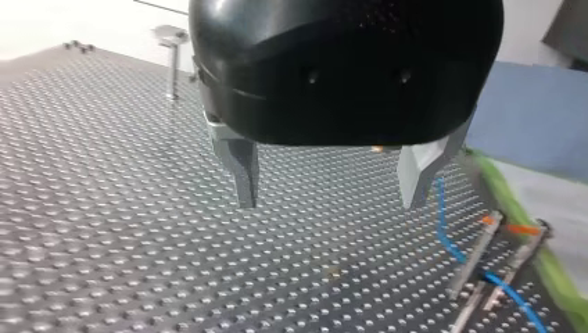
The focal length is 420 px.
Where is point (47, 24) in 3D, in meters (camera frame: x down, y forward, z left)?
(-0.475, 1.290, 0.767)

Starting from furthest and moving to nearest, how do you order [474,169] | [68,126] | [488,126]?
[488,126], [474,169], [68,126]

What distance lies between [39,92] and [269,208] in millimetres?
390

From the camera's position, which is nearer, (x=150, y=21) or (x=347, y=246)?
(x=347, y=246)

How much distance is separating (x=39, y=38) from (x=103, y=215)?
1201mm

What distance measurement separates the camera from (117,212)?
415 millimetres

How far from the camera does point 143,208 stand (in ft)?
1.415

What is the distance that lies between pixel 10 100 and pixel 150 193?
275 mm

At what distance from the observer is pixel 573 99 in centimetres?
110.6

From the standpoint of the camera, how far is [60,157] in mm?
474

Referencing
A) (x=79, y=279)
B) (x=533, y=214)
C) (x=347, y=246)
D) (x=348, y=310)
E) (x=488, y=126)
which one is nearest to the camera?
(x=79, y=279)

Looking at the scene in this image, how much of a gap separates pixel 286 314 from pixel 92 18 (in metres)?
1.217

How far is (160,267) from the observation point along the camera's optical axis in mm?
365

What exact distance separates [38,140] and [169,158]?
0.148m

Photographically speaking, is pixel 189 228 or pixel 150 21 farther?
pixel 150 21

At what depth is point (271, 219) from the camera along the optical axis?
0.472m

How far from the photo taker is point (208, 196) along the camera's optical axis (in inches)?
18.94

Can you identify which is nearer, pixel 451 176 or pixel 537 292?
pixel 537 292

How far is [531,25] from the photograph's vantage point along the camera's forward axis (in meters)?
1.278

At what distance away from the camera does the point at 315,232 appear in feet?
1.537

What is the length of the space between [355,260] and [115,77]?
1.780 feet

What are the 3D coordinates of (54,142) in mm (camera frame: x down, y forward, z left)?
(-44, 500, 289)

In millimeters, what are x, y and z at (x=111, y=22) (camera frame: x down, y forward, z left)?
(-456, 1232, 545)
